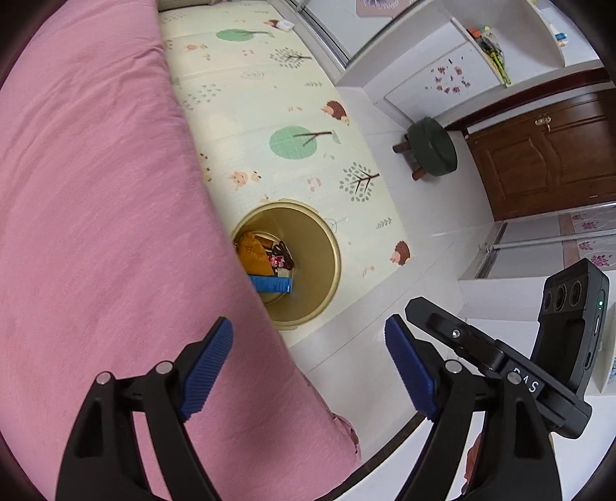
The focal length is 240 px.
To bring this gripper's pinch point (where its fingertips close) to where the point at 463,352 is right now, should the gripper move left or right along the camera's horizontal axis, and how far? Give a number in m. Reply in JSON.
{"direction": "right", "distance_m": 0.086}

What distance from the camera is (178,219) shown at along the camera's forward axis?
0.203 metres

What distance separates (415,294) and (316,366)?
2.075 feet

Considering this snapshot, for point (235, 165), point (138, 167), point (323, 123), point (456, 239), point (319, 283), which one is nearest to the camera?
point (138, 167)

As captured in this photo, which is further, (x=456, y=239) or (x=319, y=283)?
(x=456, y=239)

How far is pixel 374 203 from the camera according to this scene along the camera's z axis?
3.285 feet

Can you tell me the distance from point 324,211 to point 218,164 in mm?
420

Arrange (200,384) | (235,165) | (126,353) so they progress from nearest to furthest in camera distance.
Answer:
(200,384), (126,353), (235,165)

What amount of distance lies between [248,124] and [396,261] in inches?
33.56

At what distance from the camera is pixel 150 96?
189 mm

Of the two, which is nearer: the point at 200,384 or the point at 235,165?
the point at 200,384

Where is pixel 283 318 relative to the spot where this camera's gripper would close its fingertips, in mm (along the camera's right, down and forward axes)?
(-61, 110, 420)

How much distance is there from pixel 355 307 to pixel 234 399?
76.7 centimetres

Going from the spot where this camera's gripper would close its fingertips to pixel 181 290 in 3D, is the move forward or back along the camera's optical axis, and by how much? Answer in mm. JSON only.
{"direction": "forward", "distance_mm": 66}

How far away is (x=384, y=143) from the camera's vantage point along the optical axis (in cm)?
110.1

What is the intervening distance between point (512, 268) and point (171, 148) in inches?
67.71

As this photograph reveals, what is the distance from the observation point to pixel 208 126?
68.9 centimetres

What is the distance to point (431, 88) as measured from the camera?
0.839 m

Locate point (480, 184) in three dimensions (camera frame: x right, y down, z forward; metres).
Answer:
(1.608, -0.692, 1.712)

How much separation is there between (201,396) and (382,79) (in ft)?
4.608

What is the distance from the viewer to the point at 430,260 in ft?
3.903

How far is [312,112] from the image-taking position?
89.9cm

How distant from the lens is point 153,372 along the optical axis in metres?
0.067

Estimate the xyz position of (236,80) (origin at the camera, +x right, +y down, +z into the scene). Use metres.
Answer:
(-0.297, -0.732, 0.745)

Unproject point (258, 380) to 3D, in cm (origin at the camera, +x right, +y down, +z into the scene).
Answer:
(-5.2, 12.6, 21.8)

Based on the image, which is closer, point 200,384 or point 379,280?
point 200,384

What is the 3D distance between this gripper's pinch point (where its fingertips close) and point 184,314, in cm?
13.2
